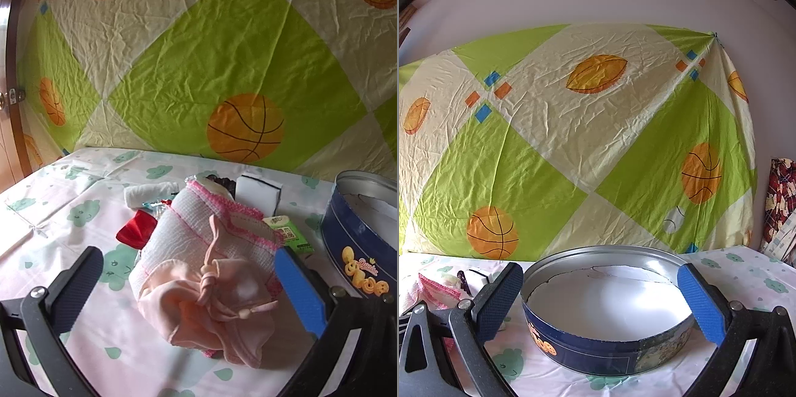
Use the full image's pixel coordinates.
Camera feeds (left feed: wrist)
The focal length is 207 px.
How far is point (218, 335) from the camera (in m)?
0.102
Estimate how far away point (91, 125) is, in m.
0.489
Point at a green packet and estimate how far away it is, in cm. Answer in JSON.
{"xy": [288, 233], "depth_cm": 20.7}
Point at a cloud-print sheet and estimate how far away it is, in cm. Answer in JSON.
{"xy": [42, 222], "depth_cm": 25.1}
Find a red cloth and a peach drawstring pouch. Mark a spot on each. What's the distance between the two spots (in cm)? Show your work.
Red cloth: at (136, 232), depth ≈ 17.9 cm
Peach drawstring pouch: at (221, 299), depth ≈ 11.4 cm
Gap across the image ≈ 7.3 cm
Depth gap = 17.9 - 11.4 = 6.5 cm
Straight-line distance = √(gap across the image² + depth gap²) = √(7.3² + 6.5²) = 9.8 cm
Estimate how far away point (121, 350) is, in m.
0.120
